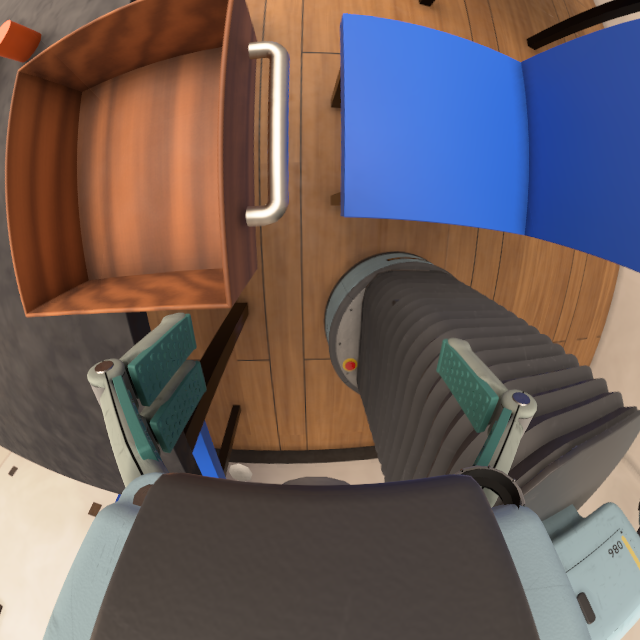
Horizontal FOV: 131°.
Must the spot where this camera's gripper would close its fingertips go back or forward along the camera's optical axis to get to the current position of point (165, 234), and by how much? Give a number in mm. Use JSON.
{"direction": "forward", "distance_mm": 69}

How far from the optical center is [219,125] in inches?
4.03

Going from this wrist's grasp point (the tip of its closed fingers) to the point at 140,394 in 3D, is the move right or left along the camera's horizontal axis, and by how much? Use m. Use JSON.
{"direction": "left", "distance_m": 0.064}

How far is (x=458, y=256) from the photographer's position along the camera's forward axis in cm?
100.0

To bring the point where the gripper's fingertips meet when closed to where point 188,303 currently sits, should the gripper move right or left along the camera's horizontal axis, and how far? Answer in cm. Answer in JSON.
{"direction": "left", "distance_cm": 7.0}

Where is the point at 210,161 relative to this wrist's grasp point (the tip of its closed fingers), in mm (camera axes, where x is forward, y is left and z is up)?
(49, 84, 139)

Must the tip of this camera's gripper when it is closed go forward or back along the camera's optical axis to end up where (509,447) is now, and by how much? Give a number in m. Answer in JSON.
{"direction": "back", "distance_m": 0.066}

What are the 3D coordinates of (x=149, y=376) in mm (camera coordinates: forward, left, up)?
(88, 62, -21)

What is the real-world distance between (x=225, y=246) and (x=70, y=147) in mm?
218

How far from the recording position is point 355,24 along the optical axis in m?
0.314

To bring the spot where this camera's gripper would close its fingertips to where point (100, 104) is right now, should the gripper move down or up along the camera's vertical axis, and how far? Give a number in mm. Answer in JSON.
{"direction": "up", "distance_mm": 212}

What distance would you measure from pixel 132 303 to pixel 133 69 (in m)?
0.214

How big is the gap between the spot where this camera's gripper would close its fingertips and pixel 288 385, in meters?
1.097

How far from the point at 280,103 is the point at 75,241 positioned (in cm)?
21.8

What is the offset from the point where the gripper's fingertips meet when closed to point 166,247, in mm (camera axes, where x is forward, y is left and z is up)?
(73, 128, 78)

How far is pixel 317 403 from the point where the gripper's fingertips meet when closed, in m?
1.163

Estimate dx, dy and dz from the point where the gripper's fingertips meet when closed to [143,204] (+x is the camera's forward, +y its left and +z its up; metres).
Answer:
(0.056, 0.147, 0.114)

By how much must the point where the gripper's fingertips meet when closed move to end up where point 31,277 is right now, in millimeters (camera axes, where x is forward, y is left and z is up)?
(0, 222, 50)

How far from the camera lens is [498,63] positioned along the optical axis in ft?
1.096

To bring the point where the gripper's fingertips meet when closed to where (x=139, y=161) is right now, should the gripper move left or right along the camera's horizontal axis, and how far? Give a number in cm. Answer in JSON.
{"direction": "left", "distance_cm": 14.9}
